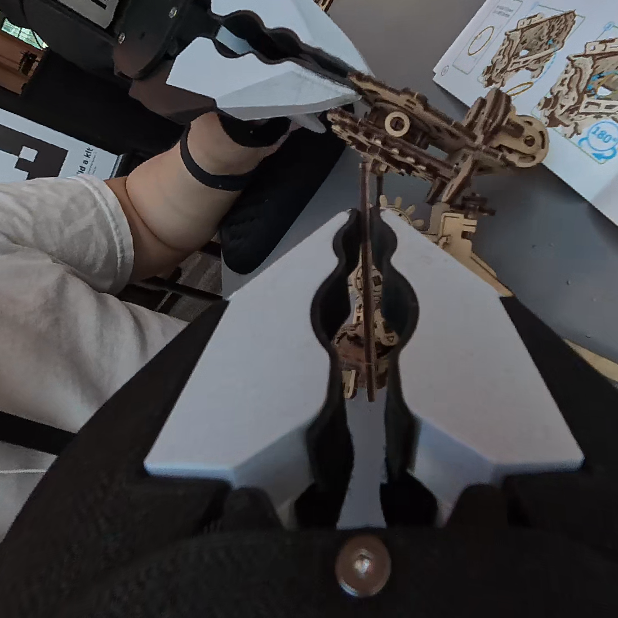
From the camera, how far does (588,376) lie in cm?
7.4

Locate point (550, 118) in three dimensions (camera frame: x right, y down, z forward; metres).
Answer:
(0.104, -0.082, 0.174)

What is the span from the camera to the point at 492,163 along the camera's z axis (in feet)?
0.498

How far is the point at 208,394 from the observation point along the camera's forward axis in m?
0.080

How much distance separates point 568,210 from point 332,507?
0.180m

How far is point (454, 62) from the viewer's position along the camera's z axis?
9.70 inches

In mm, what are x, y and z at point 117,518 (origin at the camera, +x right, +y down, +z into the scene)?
(-24, 26, 66)

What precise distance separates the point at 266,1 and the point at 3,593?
195 mm

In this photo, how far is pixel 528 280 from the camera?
181mm

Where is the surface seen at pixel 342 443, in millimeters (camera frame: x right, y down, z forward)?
(20, 69, 250)

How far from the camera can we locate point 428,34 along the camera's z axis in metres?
0.279

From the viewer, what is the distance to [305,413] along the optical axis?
7.5cm

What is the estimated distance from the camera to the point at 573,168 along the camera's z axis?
16.6 cm

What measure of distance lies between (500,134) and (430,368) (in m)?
0.114

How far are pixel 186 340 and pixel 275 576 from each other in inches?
1.85

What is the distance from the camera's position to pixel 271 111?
177mm
